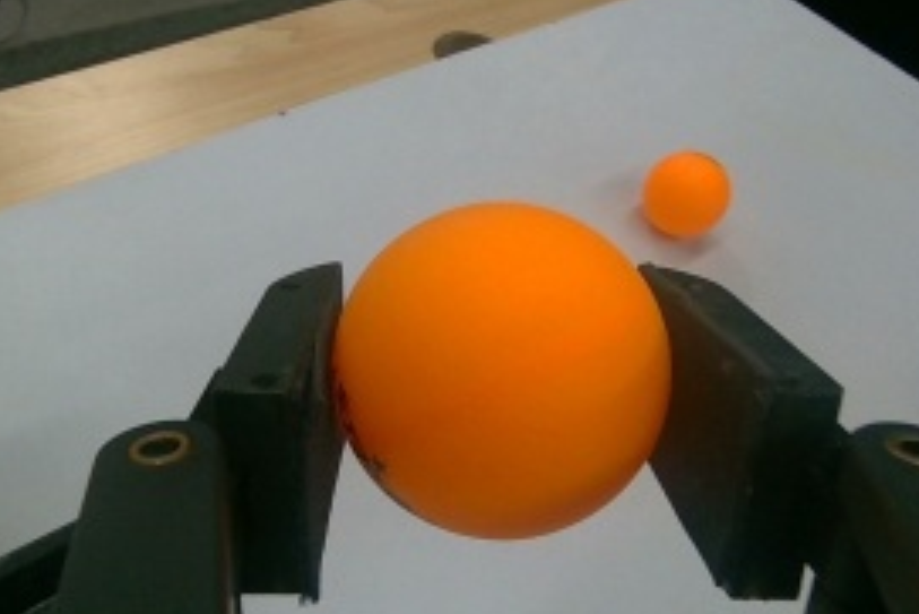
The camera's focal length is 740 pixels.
- How wide does the hand have to open to take the orange ball at <686, 184>? A rough figure will do.
- around 38 mm
- So how far away from us is the orange ball at <686, 184> in this picture? A rough figure will do.
- around 339 mm
